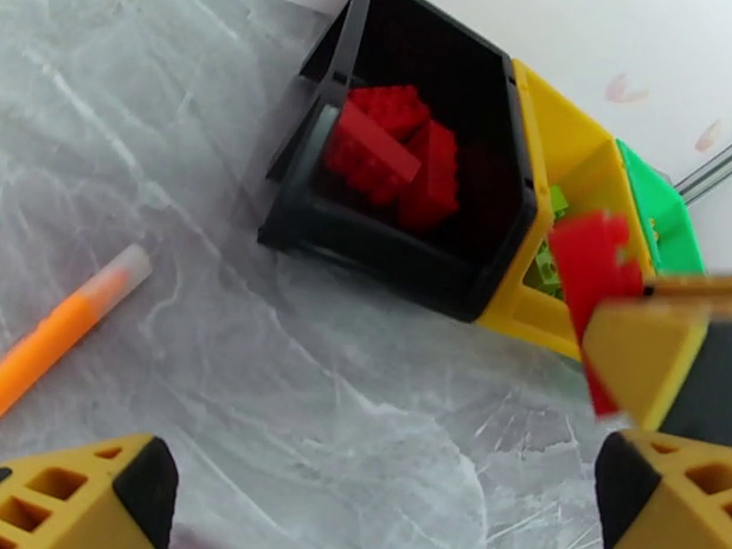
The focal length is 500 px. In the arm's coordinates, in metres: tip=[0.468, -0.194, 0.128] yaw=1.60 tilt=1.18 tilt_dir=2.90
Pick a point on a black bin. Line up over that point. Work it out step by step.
Black bin: at (403, 157)
Spot straight below the gripper: (230, 487)
Offset right in the image ≈ 0.060 m
Offset up in the image ≈ 0.175 m
Image right, in the arm's axes = (cos(yaw), sin(yaw)) = (cos(1.60), sin(1.60)) = (-0.029, 1.000)
Image up, in the arm's axes = (-sin(yaw), cos(yaw)) = (-1.000, -0.029)
Move = offset right × image right + offset up × image up = 0.060 × (-0.029, 1.000) + 0.175 × (-1.000, -0.029) = (-0.177, 0.055) m
Target = tip + move = (0.468, -0.194) + (-0.177, 0.055) = (0.291, -0.139) m
Distance to move = √((-0.177)² + 0.055²) = 0.185 m
Lined up before moving (within 0.02 m)? 0.185 ≥ 0.02, so no
